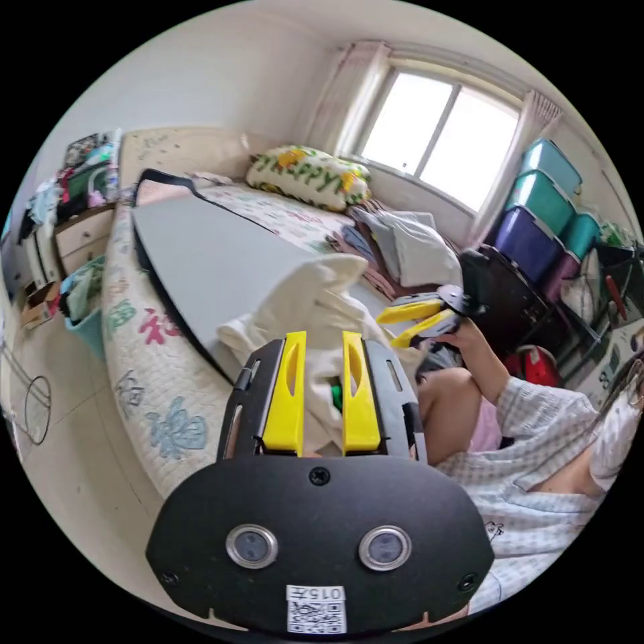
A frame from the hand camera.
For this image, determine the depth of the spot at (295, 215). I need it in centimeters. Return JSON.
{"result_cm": 87.7}
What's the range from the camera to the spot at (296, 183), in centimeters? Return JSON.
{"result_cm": 114.8}
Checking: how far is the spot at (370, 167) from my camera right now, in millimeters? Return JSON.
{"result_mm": 1290}
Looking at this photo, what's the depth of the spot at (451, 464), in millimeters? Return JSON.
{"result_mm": 325}
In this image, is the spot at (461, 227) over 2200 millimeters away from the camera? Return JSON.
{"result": false}
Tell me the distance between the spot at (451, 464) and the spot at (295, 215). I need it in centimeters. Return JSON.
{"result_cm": 117.5}
